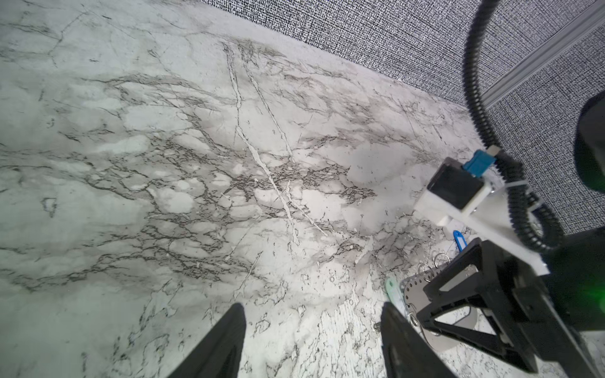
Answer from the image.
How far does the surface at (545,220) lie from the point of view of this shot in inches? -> 5.9 inches.
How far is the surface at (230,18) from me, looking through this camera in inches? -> 14.0 inches.
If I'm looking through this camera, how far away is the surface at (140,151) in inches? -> 8.1 inches.
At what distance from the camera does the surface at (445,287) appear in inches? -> 8.9 inches.
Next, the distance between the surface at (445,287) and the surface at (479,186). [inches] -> 4.8 inches.
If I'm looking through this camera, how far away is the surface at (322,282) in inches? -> 8.9 inches.
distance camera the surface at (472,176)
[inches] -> 6.3 inches.
